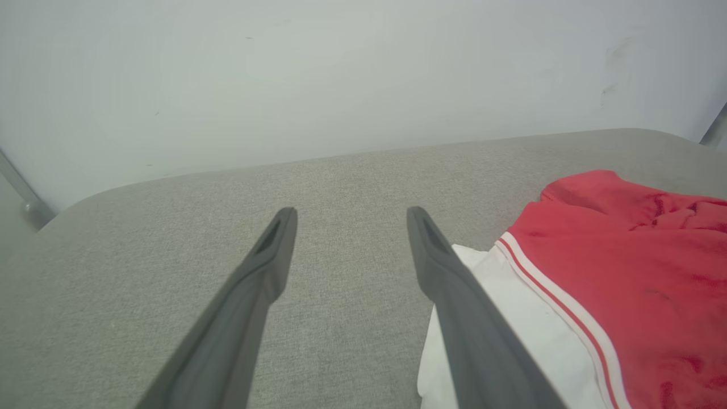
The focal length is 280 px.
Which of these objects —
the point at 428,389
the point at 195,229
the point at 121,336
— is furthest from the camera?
the point at 195,229

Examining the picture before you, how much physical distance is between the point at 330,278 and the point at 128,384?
15.8 centimetres

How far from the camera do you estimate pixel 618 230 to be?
0.712 ft

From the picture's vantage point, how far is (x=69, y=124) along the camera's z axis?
51.3cm

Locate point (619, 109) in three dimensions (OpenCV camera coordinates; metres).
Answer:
(0.707, -0.236, 0.723)

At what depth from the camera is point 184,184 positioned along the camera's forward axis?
397mm

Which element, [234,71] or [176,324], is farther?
[234,71]

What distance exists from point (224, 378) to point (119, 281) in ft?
0.916

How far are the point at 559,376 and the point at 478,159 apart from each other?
30.5 cm

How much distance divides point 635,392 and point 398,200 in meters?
0.244

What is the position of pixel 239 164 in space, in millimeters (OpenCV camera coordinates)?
(-274, -71, 623)

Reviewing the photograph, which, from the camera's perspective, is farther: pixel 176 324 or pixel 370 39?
pixel 370 39

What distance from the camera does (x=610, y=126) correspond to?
74.8 centimetres

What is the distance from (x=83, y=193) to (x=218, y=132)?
1.154 ft

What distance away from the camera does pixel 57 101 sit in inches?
19.18

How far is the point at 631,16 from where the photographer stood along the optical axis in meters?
0.585

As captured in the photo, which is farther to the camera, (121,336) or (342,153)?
(342,153)

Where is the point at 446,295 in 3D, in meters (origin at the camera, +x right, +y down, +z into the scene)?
(0.022, 0.026, 0.071)

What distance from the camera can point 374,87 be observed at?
22.83 inches

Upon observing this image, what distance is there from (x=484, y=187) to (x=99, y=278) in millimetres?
426

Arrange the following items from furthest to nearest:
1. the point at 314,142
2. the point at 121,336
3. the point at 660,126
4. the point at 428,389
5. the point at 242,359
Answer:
1. the point at 660,126
2. the point at 314,142
3. the point at 121,336
4. the point at 428,389
5. the point at 242,359

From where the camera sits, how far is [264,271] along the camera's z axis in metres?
0.076

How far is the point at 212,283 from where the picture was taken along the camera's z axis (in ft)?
0.791
